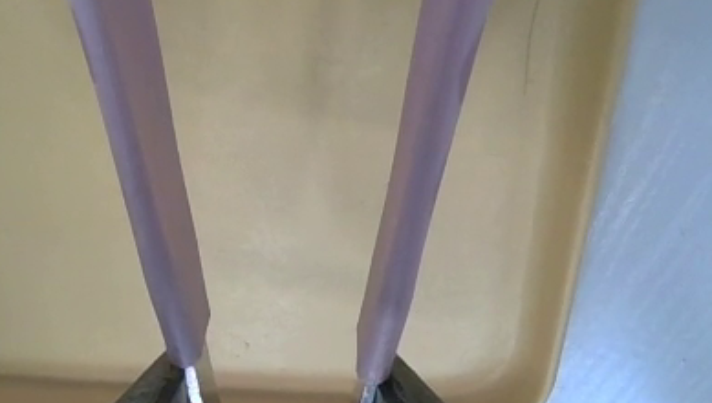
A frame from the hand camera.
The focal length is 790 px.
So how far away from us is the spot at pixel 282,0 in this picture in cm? 14.9
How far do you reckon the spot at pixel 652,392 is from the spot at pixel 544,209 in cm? 7.7
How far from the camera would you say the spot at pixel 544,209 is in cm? 17.7
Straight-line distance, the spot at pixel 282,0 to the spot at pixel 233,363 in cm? 11.6
